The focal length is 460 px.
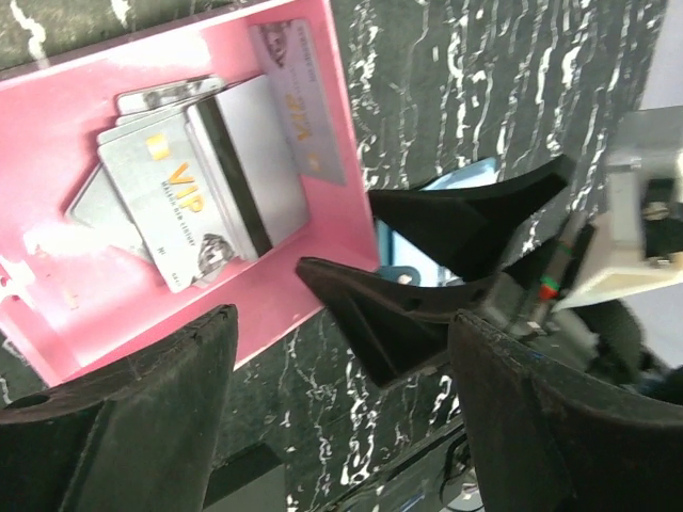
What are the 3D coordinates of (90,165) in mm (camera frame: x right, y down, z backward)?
(-119, -43, -220)

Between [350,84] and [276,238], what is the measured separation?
116 mm

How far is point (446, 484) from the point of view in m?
0.615

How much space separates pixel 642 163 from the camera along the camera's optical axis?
0.142 metres

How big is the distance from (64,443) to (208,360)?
6.2cm

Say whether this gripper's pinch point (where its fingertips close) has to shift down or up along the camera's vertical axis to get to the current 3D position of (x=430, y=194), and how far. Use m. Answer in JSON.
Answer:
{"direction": "up", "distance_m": 0.055}

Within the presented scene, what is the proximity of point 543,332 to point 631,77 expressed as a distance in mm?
580

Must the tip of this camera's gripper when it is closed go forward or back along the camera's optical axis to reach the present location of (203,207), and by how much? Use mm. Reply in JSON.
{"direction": "forward", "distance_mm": 101}

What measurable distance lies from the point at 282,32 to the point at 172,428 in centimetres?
19.3

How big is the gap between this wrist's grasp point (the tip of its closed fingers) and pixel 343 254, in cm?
13.6

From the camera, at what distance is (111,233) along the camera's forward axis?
233 mm

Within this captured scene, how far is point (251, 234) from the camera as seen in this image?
0.273m

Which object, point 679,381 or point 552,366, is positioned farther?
point 679,381

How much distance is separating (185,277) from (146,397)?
17.8 cm

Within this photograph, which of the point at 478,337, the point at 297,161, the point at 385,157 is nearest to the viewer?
the point at 478,337

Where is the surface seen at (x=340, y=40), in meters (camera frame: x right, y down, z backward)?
(0.000, -0.137, -0.293)

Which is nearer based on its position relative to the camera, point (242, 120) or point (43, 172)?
point (43, 172)

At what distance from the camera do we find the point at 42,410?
68 millimetres

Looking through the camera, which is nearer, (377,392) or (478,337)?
(478,337)

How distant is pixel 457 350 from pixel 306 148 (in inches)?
6.35

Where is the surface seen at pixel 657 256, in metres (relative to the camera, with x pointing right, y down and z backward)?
(0.108, 0.000, -0.154)

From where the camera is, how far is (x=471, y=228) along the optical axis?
26.2cm

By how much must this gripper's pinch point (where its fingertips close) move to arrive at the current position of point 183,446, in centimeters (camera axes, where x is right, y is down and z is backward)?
(-3.6, 2.4, 4.5)

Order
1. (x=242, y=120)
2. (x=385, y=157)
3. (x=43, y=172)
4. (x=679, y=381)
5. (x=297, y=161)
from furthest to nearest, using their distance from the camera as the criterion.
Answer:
(x=385, y=157) → (x=297, y=161) → (x=242, y=120) → (x=43, y=172) → (x=679, y=381)

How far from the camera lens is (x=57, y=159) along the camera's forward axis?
0.692ft

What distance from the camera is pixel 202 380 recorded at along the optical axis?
11.7 cm

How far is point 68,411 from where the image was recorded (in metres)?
0.066
